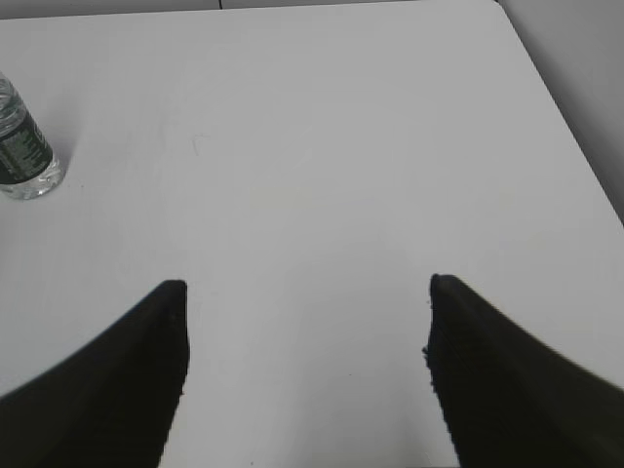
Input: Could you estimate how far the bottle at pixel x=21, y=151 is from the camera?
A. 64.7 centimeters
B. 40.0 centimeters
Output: B
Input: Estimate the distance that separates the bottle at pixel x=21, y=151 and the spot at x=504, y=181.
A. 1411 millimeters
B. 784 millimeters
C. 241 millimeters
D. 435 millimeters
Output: D
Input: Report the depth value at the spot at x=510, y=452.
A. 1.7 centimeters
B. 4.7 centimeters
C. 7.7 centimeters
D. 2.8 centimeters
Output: C
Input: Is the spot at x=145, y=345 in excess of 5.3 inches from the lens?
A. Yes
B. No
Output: B
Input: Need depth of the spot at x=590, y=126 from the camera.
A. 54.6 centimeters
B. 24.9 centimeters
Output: A
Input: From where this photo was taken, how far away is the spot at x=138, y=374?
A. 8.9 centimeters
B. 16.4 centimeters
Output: A
